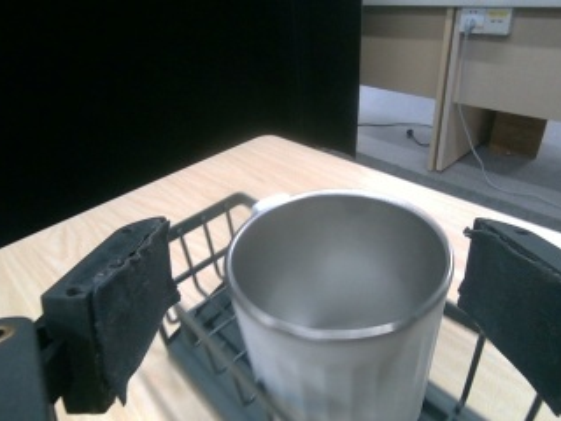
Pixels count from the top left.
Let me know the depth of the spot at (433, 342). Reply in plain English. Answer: The spot at (433, 342) is at a depth of 13.6 centimetres.
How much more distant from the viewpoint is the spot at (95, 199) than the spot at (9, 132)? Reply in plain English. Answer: The spot at (95, 199) is more remote from the camera than the spot at (9, 132) by 19.4 centimetres.
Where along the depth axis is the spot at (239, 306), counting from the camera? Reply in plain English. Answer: The scene depth at the spot at (239, 306) is 13.0 centimetres.
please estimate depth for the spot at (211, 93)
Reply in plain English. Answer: The photo places the spot at (211, 93) at a depth of 115.3 centimetres.
